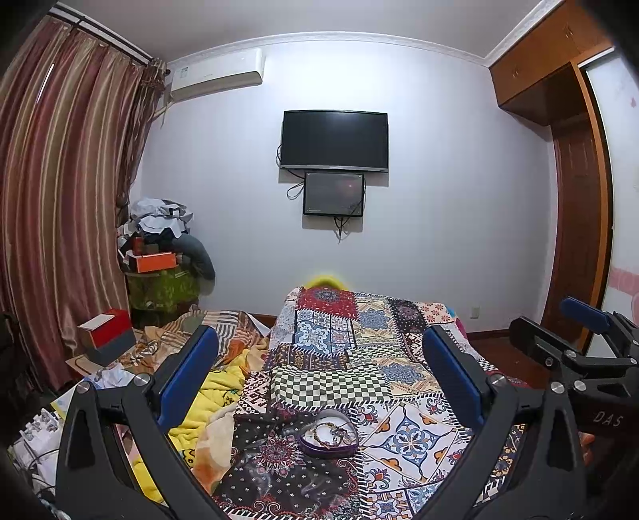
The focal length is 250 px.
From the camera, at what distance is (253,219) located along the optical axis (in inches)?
67.28

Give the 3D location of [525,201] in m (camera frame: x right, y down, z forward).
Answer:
(1.786, -0.488, 1.540)

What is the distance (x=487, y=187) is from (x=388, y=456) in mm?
1949

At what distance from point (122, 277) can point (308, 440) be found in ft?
5.685

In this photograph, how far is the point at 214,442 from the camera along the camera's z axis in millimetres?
336

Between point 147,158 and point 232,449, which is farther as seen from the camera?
point 147,158

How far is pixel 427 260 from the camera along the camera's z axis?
1.680 meters

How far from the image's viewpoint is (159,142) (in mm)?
1657

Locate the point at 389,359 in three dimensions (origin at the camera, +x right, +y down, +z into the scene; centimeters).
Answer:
(19.9, 29.3, 64.4)

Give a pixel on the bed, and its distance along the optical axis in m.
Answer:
(399, 400), 0.425 m

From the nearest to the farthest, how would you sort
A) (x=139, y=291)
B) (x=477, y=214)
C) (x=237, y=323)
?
(x=237, y=323) < (x=139, y=291) < (x=477, y=214)

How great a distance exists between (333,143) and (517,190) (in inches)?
63.19

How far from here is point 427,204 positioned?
1614 millimetres

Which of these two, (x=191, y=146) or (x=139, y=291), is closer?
(x=139, y=291)

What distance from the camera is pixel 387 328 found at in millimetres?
879

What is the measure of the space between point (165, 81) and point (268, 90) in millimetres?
1159

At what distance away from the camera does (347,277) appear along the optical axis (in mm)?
1743

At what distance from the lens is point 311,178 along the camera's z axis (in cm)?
157.0

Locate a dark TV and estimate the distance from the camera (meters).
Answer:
(334, 140), 1.526 meters

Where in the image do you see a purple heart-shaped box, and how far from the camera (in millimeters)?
(328, 433), 340 millimeters
